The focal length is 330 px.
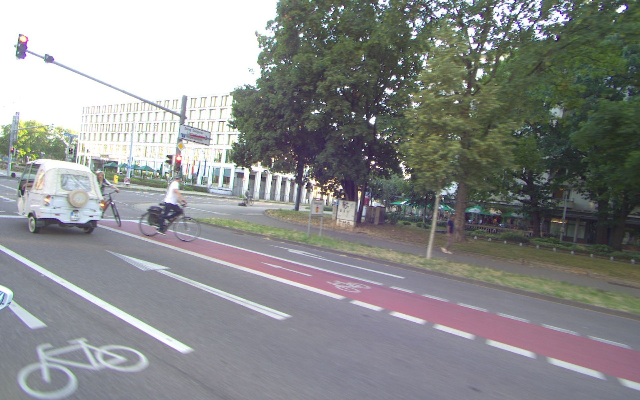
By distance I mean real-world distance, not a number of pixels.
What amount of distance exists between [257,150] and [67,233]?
1093 cm

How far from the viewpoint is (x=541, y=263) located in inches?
556

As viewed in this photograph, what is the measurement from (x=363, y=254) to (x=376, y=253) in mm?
573

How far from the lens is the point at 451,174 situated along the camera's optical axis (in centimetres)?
1006

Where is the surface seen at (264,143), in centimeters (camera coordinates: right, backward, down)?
(-298, -1717, -330)

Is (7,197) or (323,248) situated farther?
(7,197)

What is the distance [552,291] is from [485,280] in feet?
5.66

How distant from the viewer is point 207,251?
860 centimetres

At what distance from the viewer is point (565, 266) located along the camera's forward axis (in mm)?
13688

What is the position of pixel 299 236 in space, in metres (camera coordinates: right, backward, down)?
(-0.94, -13.98, 1.13)

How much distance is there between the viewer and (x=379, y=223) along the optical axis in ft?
77.1

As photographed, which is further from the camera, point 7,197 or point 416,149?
point 7,197

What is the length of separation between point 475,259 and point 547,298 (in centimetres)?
536

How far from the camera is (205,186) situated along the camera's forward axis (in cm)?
7912

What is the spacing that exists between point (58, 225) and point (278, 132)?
10.9 m

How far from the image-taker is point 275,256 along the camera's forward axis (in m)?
9.43

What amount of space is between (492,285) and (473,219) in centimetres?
3834

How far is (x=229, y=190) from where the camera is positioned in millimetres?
74632

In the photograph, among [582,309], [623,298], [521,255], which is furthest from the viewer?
[521,255]

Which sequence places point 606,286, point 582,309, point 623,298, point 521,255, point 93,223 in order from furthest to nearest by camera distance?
point 521,255, point 606,286, point 623,298, point 93,223, point 582,309

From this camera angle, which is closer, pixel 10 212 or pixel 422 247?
pixel 10 212

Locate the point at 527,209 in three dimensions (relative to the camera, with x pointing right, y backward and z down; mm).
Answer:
(21823, -34806, 52)

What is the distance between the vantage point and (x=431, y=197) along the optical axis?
1460 inches
